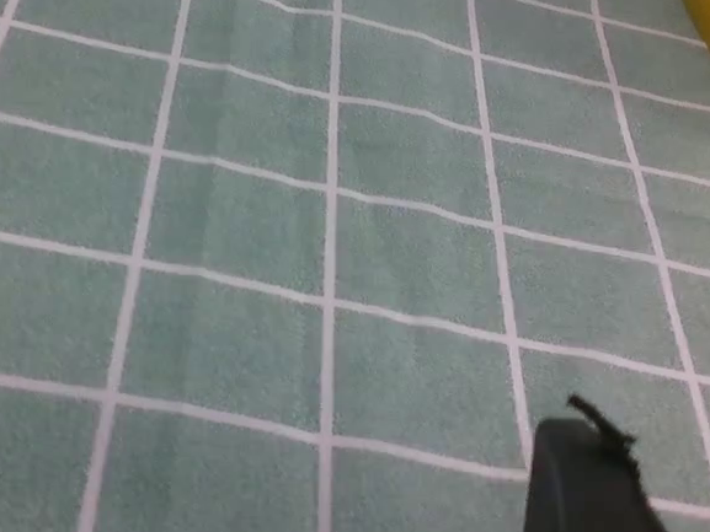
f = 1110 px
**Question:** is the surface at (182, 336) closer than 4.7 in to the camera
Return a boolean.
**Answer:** False

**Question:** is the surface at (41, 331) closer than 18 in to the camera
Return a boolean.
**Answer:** True

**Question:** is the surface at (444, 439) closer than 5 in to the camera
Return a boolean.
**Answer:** False

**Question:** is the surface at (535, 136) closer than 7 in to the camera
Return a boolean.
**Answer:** False

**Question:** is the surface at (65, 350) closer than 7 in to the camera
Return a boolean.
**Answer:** False

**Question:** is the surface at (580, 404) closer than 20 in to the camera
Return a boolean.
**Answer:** True

